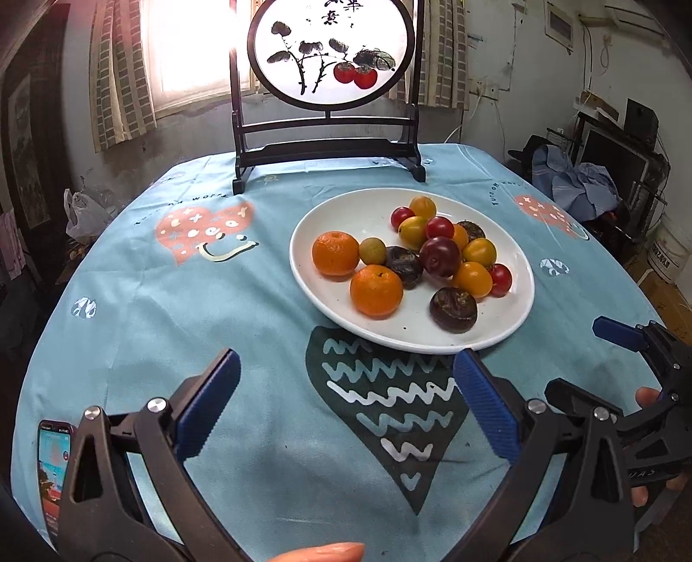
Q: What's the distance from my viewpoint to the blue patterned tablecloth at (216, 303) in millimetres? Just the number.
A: 237
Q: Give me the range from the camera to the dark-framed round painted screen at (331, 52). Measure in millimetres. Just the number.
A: 353
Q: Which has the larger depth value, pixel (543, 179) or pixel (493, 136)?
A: pixel (493, 136)
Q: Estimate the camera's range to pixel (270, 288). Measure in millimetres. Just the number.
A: 252
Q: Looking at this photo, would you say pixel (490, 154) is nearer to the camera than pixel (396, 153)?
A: no
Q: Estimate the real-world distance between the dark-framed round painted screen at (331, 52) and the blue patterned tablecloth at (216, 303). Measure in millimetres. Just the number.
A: 453
